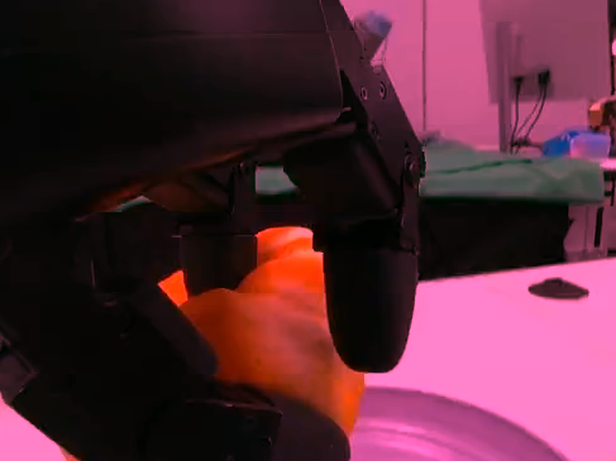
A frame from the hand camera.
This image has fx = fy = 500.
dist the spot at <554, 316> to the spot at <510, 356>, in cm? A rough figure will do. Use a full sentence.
distance from the spot at <554, 316> to the spot at <510, 356> is roughly 10 cm
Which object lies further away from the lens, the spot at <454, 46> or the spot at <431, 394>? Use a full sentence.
Comparing the spot at <454, 46> with the spot at <431, 394>, the object at greater depth is the spot at <454, 46>.
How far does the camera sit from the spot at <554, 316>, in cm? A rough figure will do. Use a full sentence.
The depth at the spot at <554, 316> is 43 cm.
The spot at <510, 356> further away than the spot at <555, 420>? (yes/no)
Yes
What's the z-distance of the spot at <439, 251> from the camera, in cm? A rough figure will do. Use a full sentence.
The spot at <439, 251> is at a depth of 79 cm.
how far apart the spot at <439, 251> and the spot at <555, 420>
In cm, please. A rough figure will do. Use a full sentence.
The segment joining the spot at <439, 251> and the spot at <555, 420> has a length of 52 cm.
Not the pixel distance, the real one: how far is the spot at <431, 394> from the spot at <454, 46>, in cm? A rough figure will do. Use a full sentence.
distance from the spot at <431, 394> to the spot at <454, 46> is roughly 208 cm
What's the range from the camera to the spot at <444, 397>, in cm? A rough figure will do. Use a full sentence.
The depth at the spot at <444, 397> is 26 cm.
